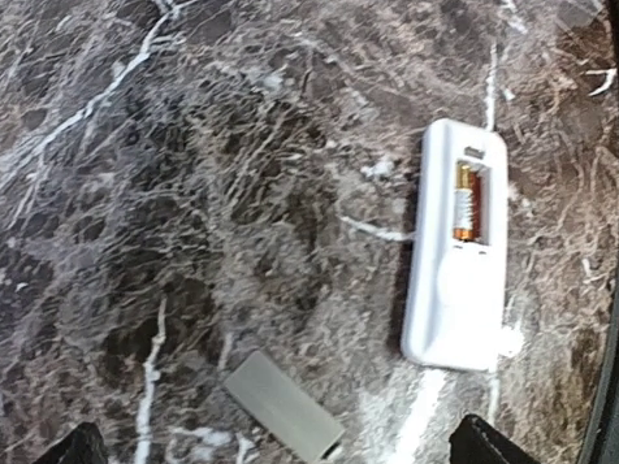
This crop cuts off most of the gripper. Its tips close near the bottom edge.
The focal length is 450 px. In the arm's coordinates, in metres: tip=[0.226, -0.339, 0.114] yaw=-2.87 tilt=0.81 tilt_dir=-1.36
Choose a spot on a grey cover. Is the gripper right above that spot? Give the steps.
Grey cover: at (282, 406)
Where the gripper would land: (264, 419)
Offset right in the picture ≈ 0.008 m
Offset up in the picture ≈ 0.006 m
Picture right, in the arm's axes = (cos(yaw), sin(yaw)) = (cos(-2.87), sin(-2.87)) = (-0.963, -0.268)
Picture up, in the arm's axes = (-sin(yaw), cos(yaw)) = (0.268, -0.963)
Move = offset right × picture right + offset up × picture up = 0.008 × (-0.963, -0.268) + 0.006 × (0.268, -0.963) = (-0.006, -0.008) m
Goal = tip + move = (0.226, -0.339) + (-0.006, -0.008) = (0.220, -0.347) m
Length of the move = √((-0.006)² + (-0.008)²) = 0.010 m
Lined up (within 0.02 m)? 0.010 < 0.02, so yes
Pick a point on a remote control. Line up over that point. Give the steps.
Remote control: at (457, 243)
Where the gripper would land: (264, 419)
Offset right in the picture ≈ 0.091 m
Offset up in the picture ≈ 0.077 m
Picture right, in the arm's axes = (cos(yaw), sin(yaw)) = (cos(-2.87), sin(-2.87)) = (-0.963, -0.268)
Picture up, in the arm's axes = (-sin(yaw), cos(yaw)) = (0.268, -0.963)
Move = offset right × picture right + offset up × picture up = 0.091 × (-0.963, -0.268) + 0.077 × (0.268, -0.963) = (-0.067, -0.099) m
Goal = tip + move = (0.226, -0.339) + (-0.067, -0.099) = (0.159, -0.438) m
Length of the move = √((-0.067)² + (-0.099)²) = 0.120 m
Lined up to begin with (within 0.02 m)? 0.120 ≥ 0.02, so no
